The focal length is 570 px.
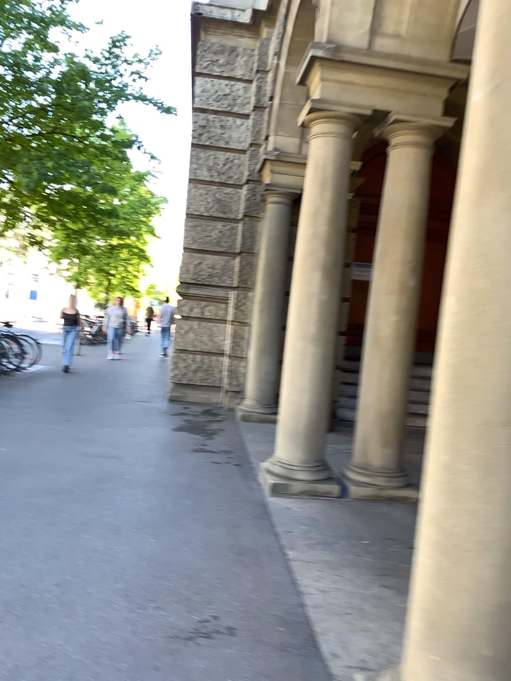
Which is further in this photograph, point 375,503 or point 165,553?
point 375,503

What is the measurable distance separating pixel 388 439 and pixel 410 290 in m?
1.25

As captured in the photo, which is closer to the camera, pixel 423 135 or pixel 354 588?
pixel 354 588

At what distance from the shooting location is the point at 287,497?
175 inches

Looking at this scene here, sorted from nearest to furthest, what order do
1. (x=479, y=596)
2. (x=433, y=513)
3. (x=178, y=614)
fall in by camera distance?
1. (x=479, y=596)
2. (x=433, y=513)
3. (x=178, y=614)

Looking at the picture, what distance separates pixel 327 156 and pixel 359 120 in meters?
0.46

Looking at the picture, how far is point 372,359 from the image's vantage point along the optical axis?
475 cm

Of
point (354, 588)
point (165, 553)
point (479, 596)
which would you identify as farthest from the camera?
point (165, 553)

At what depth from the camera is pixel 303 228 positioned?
4.59 m

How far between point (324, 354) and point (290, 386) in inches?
15.8

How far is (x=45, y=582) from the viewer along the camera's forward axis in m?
2.90

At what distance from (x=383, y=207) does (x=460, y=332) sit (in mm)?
3166

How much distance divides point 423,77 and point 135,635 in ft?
14.4

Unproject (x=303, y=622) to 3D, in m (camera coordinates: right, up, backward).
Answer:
(0.22, -1.34, -2.69)

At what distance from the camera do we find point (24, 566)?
3.05m

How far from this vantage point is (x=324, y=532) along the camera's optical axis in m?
3.82

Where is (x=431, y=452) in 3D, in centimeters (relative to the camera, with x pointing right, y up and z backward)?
(56, -37, -183)

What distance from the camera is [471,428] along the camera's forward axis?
169 cm

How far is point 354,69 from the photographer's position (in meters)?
4.50

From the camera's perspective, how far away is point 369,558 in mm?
3430

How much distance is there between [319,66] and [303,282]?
1696mm

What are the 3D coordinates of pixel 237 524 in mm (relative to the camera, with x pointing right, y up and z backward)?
(-133, -1251, -3840)

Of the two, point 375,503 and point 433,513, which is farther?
point 375,503
